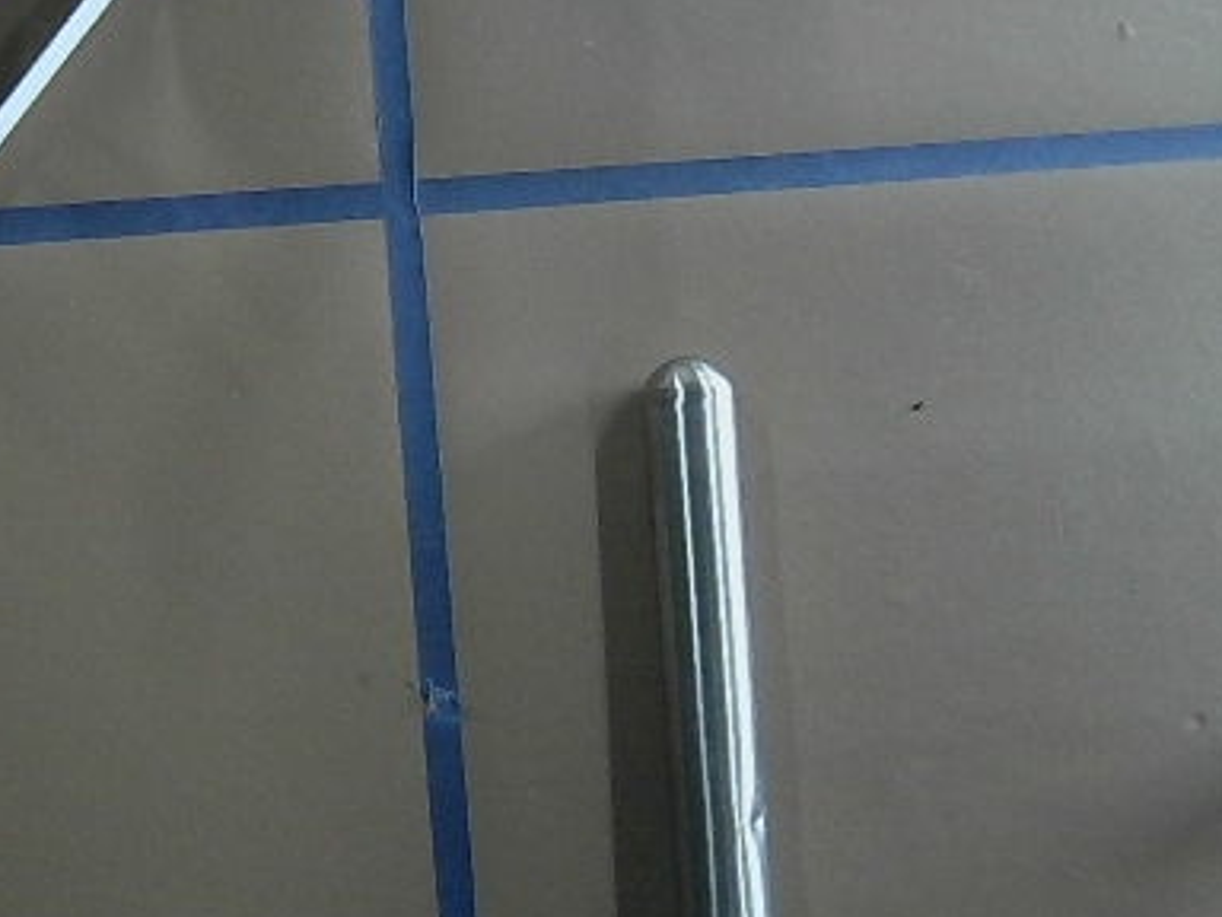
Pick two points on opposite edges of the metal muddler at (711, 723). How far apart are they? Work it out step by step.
Actual span ~ 2.1 cm
Opposite edges: (671, 726), (754, 721)
Apparent span = sqrt((754 - 671)**2 + (726 - 721)**2) = 83 px
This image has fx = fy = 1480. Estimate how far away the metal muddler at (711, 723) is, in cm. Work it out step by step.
Depth = focal length * actual span / apparent span = 1480 * 2.1 / 83 = 37.4 cm
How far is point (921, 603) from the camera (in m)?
0.399
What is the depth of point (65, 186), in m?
0.390
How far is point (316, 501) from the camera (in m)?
0.389
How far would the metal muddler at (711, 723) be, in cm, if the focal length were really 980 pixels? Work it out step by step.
Depth = focal length * actual span / apparent span = 980 * 2.1 / 83 = 24.8 cm
